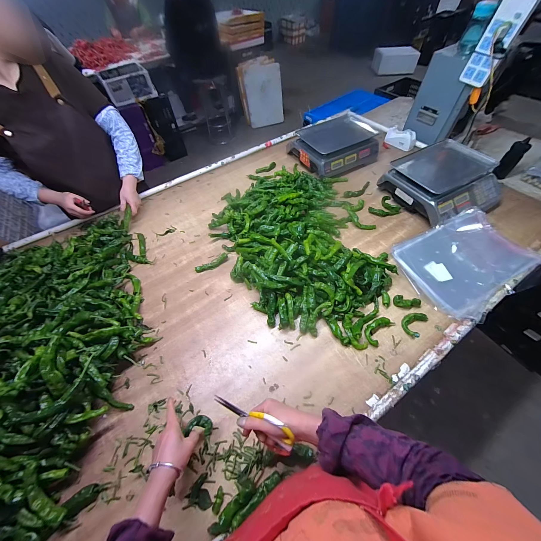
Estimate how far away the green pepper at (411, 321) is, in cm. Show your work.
Edges: (401, 320), (428, 320)
Actual size: about 7.7 cm
Apparent size = 428 - 401 = 27 px
Focal length: about 230 px
Distance = focal length * actual size / apparent size = 230 * 7.7 / 27 = 65.6 cm
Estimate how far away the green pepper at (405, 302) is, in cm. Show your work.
Edges: (392, 299), (420, 305)
Actual size: about 8.8 cm
Apparent size = sqrt((420 - 392)^2 + (305 - 299)^2) = 29 px
Distance = focal length * actual size / apparent size = 230 * 8.8 / 29 = 69.8 cm
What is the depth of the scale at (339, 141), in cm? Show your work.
Edges: (298, 160), (380, 131)
Actual size: about 42.5 cm
Apparent size = sqrt((380 - 298)^2 + (160 - 131)^2) = 87 px
Distance = focal length * actual size / apparent size = 230 * 42.5 / 87 = 112.4 cm
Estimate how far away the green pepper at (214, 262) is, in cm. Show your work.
Edges: (195, 272), (228, 255)
Actual size: about 13.2 cm
Apparent size = sqrt((228 - 195)^2 + (272 - 255)^2) = 37 px
Distance = focal length * actual size / apparent size = 230 * 13.2 / 37 = 82.1 cm
